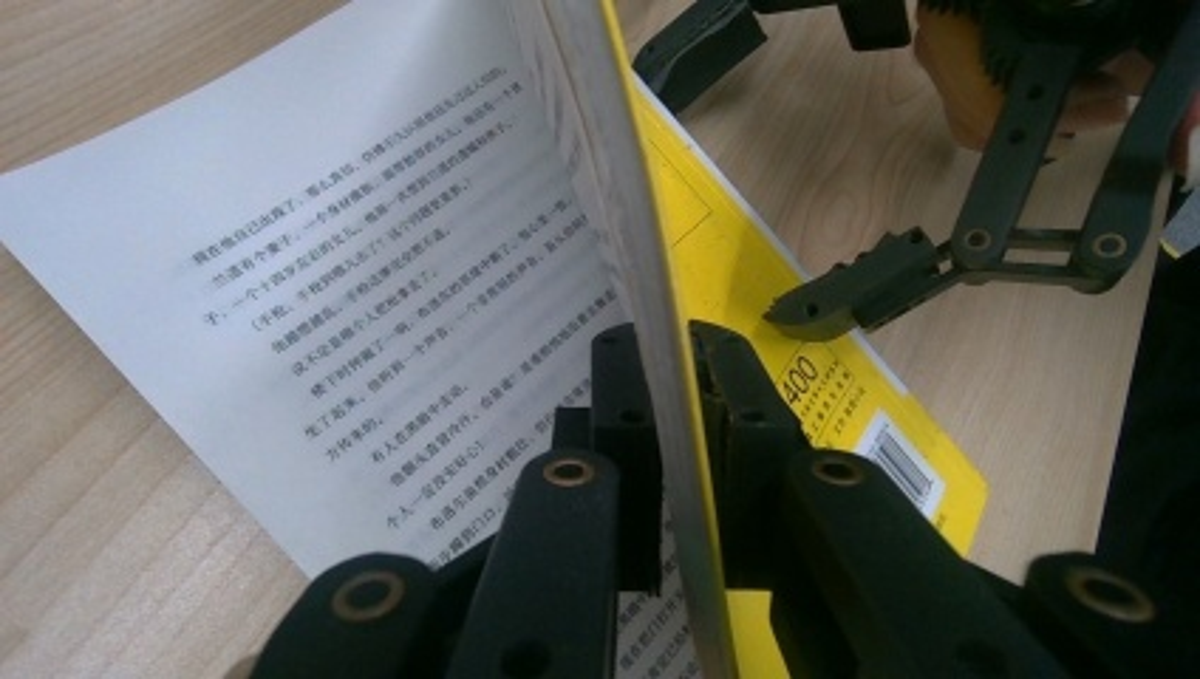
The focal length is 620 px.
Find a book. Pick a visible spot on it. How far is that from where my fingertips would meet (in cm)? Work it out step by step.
Where the fingertips would meet: at (656, 374), depth ≈ 11.2 cm
Book: at (326, 250), depth ≈ 15.9 cm
Forward = object depth − fingertip depth = 15.9 − 11.2 = 4.7 cm
Right of the fingertips ≈ -8.1 cm
Down from the fingertips ≈ -3.0 cm
Straight-line distance = √(forward² + right² + down²) = √(4.7² + (-8.1)² + (-3.0)²) = 9.8 cm
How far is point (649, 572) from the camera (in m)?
0.079
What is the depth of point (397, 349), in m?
0.157
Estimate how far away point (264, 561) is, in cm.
13.6
